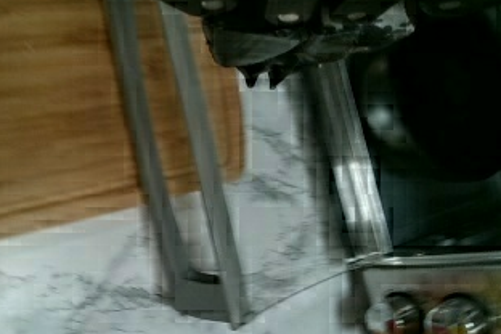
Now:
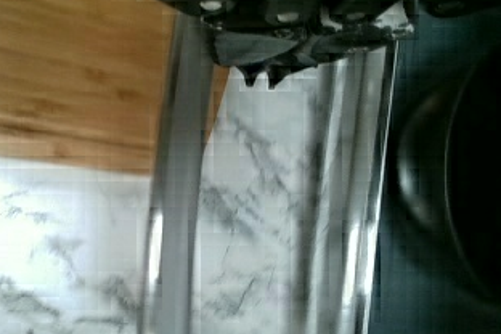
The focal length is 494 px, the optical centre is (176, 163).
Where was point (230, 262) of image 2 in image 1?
[284, 221]
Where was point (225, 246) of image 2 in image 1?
[277, 213]
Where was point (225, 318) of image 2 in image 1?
[296, 259]
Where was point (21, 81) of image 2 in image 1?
[125, 154]
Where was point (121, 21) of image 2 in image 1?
[166, 93]
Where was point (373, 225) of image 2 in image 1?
[366, 162]
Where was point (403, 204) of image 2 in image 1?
[380, 141]
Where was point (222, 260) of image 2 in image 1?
[279, 222]
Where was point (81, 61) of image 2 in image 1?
[153, 128]
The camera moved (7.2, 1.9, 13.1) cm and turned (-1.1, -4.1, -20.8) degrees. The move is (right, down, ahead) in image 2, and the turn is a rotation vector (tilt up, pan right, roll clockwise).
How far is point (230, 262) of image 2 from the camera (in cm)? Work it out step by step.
Same point in image 1: (284, 221)
Lens distortion: small
Corrected for the turn = (284, 221) rotated by (1.1, 4.1, 20.8) degrees = (294, 254)
Disparity in x = 294 − 230 = 64 px
Pixels from centre = 294 − 176 = 118 px
Depth = (focal length × move right − pixels from centre × move ahead) ÷ disparity = (494 × 7.2 − 118 × 13.1) ÷ 64 = (3556.8 − 1545.8) ÷ 64 = 2011 ÷ 64 = 31.4 cm
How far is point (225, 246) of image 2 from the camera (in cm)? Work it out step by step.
Same point in image 1: (277, 213)
Lens distortion: small
Corrected for the turn = (277, 213) rotated by (1.1, 4.1, 20.8) degrees = (290, 244)
Disparity in x = 290 − 225 = 65 px
Pixels from centre = 290 − 176 = 114 px
Depth = (focal length × move right − pixels from centre × move ahead) ÷ disparity = (494 × 7.2 − 114 × 13.1) ÷ 65 = (3556.8 − 1493.4) ÷ 65 = 2063.4 ÷ 65 = 31.7 cm
